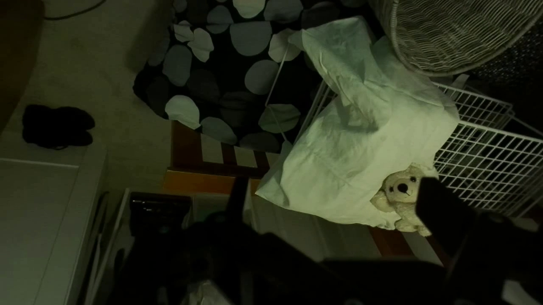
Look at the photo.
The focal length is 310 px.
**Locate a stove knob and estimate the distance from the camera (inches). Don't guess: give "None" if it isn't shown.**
None

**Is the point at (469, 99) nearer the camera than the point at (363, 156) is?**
No

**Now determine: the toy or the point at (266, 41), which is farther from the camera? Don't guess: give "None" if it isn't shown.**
The point at (266, 41) is deeper.

